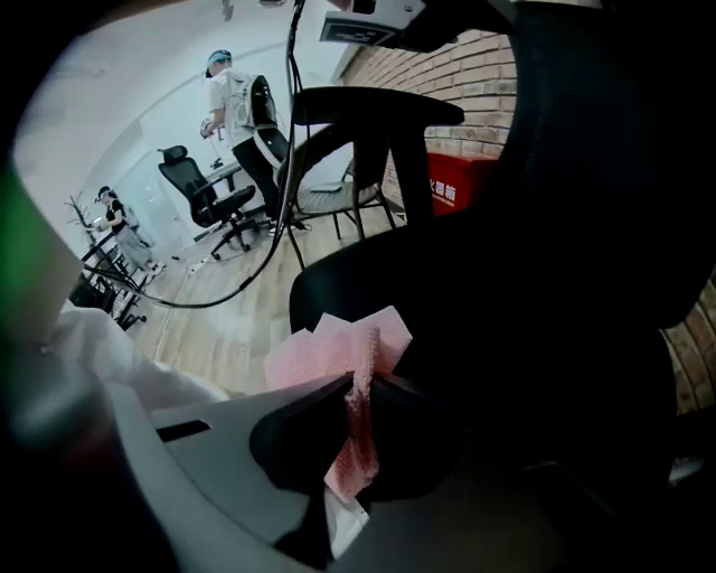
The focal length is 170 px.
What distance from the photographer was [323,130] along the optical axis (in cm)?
36.8

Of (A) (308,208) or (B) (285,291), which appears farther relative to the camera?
(B) (285,291)

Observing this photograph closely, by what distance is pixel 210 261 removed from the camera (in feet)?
4.570

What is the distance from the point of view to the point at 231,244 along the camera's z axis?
1.562 m

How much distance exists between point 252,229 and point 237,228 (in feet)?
0.742

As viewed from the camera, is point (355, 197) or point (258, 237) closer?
point (355, 197)

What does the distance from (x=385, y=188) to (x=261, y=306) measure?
1.411m

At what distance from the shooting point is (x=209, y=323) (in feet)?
2.566

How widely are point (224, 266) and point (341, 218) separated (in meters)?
1.145

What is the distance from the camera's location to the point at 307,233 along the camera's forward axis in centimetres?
135.8

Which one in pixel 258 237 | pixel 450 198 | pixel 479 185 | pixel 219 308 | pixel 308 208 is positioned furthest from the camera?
pixel 258 237

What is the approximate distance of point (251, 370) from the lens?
0.588 m

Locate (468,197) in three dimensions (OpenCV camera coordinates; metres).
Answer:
(0.326, -0.263, 0.431)

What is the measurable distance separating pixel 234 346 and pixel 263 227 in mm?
1482

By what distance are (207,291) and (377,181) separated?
140.2 centimetres

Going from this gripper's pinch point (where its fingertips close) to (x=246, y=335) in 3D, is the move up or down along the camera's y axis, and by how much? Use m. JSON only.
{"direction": "down", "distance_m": 0.196}

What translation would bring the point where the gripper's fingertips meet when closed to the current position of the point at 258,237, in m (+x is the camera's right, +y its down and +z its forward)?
(-1.032, -0.524, 1.437)

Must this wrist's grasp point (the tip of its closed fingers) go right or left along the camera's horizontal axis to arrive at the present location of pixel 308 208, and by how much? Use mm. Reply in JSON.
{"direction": "left", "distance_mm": 213}

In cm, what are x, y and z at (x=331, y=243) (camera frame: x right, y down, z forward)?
(-21.0, -29.2, 118.9)

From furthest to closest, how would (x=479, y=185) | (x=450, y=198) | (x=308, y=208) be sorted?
1. (x=308, y=208)
2. (x=450, y=198)
3. (x=479, y=185)

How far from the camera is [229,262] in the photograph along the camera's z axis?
1.296m

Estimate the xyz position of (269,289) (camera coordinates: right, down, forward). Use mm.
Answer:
(-543, 32, 930)

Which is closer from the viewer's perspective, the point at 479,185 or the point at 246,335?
the point at 479,185

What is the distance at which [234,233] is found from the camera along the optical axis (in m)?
1.515

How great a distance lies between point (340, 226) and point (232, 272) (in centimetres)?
96.8

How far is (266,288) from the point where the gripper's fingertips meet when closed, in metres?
0.999

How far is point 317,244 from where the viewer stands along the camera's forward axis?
3.957ft
